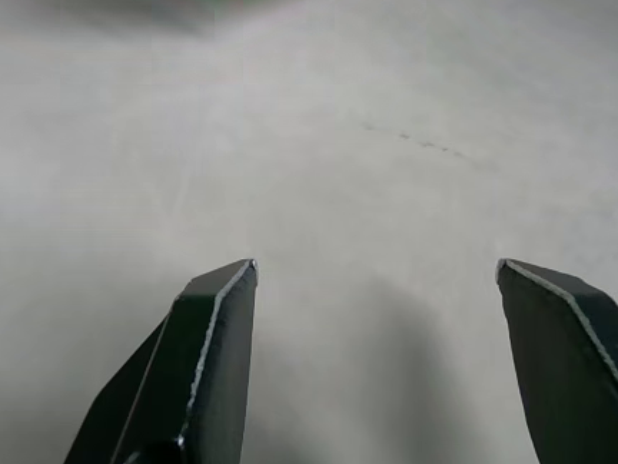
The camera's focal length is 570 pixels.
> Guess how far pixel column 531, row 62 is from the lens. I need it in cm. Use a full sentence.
By my estimate, pixel column 531, row 62 is 18.8 centimeters from the camera.
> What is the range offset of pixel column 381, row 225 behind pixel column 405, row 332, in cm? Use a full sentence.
Relative to the camera, pixel column 381, row 225 is deeper than pixel column 405, row 332 by 2.0 centimeters.
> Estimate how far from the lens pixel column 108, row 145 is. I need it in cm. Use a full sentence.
The distance from the camera to pixel column 108, row 145 is 16.0 centimeters.
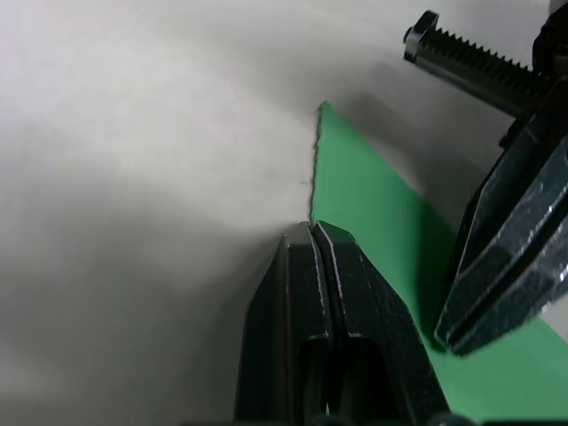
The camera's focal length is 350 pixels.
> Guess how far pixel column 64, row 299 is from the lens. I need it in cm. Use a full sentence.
By my estimate, pixel column 64, row 299 is 8.4 centimeters from the camera.
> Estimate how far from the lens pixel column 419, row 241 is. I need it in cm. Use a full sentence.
The distance from the camera to pixel column 419, row 241 is 10.2 centimeters.
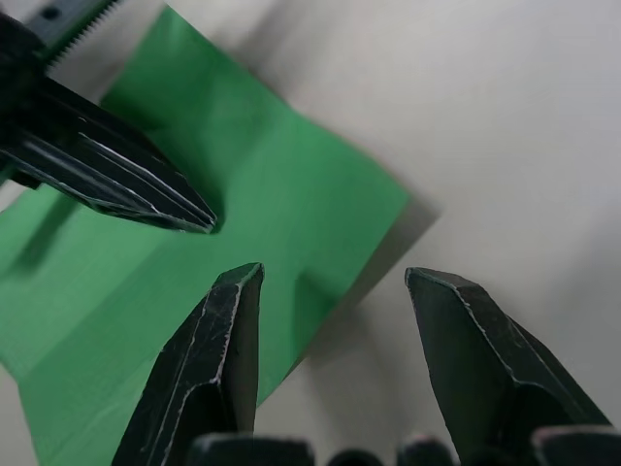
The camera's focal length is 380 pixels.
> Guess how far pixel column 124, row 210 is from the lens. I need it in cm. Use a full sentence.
By my estimate, pixel column 124, row 210 is 12.4 centimeters from the camera.
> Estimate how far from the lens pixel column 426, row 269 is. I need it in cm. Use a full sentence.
The distance from the camera to pixel column 426, row 269 is 10.0 centimeters.
